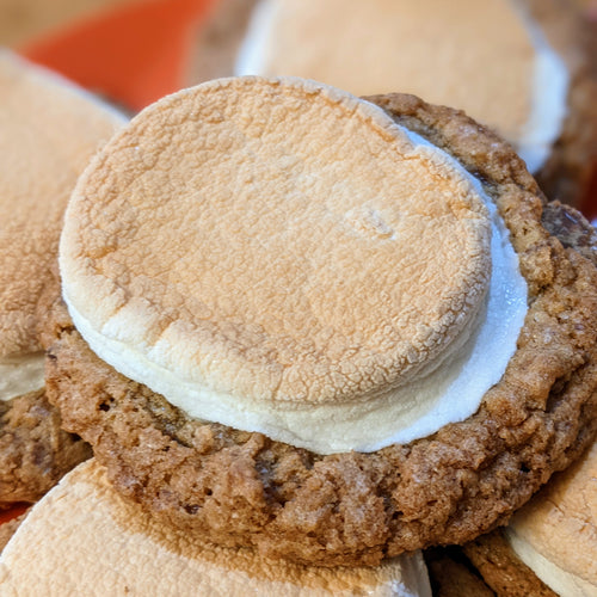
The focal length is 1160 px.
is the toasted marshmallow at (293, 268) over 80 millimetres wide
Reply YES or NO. NO
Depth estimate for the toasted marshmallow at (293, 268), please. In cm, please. about 11.8 centimetres
